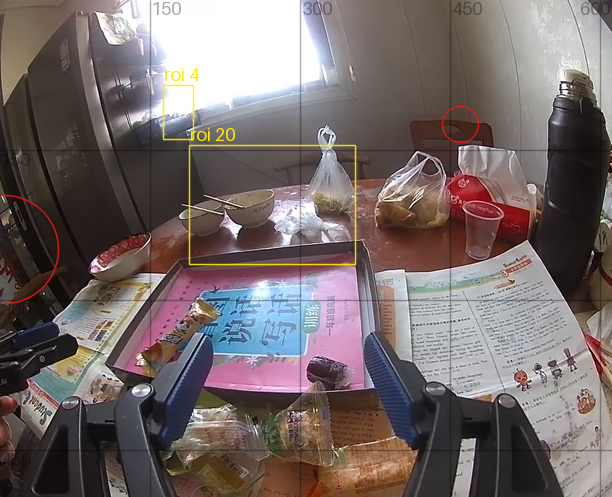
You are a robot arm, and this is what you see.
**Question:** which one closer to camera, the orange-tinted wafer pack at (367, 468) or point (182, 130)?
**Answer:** orange-tinted wafer pack at (367, 468)

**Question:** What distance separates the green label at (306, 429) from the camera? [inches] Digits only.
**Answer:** 6.1

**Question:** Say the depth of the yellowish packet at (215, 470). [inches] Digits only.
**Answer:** 5.5

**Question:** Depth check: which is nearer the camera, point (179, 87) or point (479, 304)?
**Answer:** point (479, 304)

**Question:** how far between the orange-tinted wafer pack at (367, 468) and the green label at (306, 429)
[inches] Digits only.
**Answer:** 2.1

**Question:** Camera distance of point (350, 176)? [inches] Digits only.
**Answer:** 51.4

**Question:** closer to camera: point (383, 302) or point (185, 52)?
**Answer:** point (383, 302)

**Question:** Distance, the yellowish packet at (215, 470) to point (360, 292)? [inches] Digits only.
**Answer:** 9.7

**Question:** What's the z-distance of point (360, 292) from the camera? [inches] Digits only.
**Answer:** 12.3

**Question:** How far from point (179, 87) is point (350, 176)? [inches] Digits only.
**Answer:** 40.1

